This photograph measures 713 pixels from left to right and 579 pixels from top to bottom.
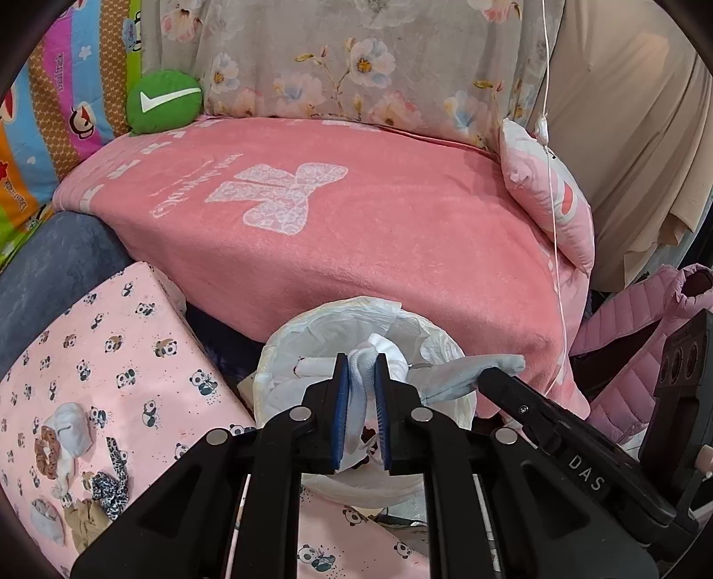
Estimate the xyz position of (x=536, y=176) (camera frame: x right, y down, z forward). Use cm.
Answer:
(37.0, -24.6, 46.2)

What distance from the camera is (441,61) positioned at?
573 millimetres

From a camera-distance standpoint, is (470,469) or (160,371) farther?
(160,371)

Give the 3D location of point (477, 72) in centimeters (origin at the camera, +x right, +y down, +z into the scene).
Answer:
(34.2, -65.9, 57.2)

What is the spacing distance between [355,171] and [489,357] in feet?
1.68

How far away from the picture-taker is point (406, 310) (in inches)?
14.37

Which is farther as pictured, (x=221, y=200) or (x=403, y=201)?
(x=403, y=201)

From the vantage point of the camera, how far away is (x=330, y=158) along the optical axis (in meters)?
0.59

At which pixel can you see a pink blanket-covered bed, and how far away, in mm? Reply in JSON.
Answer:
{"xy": [357, 232], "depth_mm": 420}

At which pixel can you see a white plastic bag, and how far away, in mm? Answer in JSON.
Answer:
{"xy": [308, 330], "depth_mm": 343}

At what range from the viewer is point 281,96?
77.0 centimetres

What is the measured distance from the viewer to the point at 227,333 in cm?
54.0

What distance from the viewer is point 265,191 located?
1.519ft

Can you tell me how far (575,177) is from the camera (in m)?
0.66

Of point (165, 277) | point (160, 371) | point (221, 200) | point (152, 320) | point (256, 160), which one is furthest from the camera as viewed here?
point (256, 160)

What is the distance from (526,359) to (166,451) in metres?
0.51

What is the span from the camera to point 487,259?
42.9 centimetres

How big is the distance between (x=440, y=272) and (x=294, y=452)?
1.177 ft

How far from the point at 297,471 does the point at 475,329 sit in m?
0.36

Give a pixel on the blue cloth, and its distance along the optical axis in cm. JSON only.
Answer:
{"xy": [464, 372], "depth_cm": 16.7}

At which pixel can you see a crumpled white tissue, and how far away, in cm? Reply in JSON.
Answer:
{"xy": [361, 383], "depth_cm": 13.1}

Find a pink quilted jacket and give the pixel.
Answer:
[630,316]
